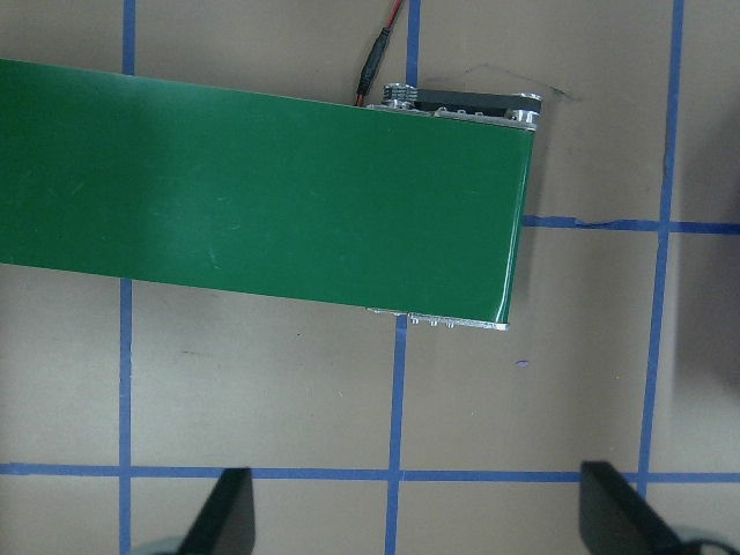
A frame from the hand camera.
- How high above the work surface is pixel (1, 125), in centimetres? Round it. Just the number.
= 7
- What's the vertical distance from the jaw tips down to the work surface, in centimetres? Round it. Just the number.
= 33
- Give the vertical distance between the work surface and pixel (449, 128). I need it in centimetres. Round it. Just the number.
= 7
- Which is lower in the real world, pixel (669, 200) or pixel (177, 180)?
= pixel (669, 200)
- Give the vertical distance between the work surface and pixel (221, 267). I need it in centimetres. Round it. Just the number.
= 7
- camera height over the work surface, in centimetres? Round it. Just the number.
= 48
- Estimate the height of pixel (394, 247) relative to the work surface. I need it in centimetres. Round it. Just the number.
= 7
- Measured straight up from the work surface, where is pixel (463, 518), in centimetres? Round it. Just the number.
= 0
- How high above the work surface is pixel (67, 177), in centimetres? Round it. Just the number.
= 7
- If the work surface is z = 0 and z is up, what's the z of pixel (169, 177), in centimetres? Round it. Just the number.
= 7
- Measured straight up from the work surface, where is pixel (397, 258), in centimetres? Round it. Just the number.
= 7
